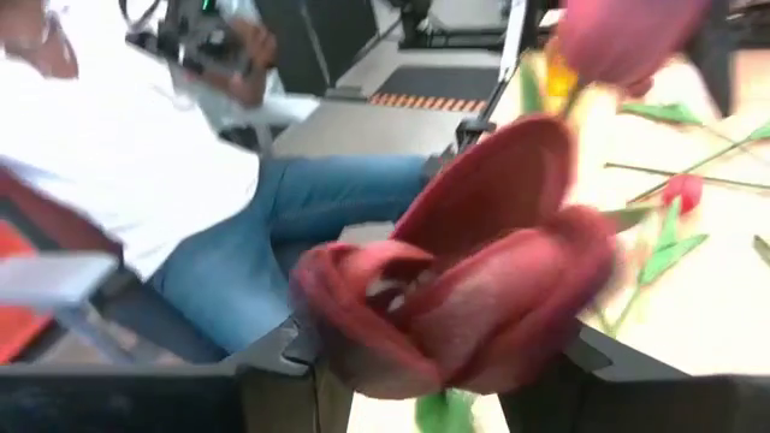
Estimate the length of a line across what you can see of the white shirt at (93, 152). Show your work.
True size ≈ 29.9 cm
Edge pixels: (48, 195), (171, 82)
Apparent size = √((171 - 48)² + (195 - 82)²) = 167 px
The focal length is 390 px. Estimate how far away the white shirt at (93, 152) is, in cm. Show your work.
Depth = focal length · true size / apparent size = 390 · 29.9 / 167 = 69.8 cm
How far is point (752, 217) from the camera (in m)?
0.403
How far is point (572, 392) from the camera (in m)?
0.062
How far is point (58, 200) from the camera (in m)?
0.701
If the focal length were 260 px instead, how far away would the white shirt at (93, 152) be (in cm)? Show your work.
Depth = focal length · true size / apparent size = 260 · 29.9 / 167 = 46.6 cm
